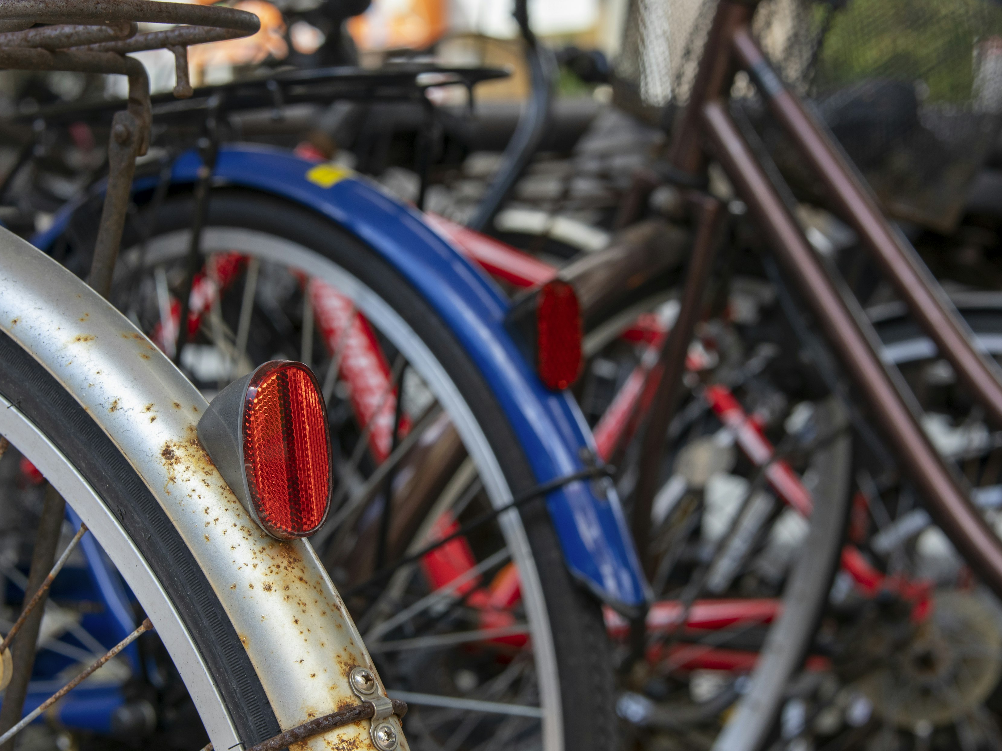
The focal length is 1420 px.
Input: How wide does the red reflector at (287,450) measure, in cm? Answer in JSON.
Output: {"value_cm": 4.3}
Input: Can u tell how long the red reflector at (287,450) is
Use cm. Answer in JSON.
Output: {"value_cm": 8.8}
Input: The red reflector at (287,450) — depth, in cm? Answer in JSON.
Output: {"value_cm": 71.5}
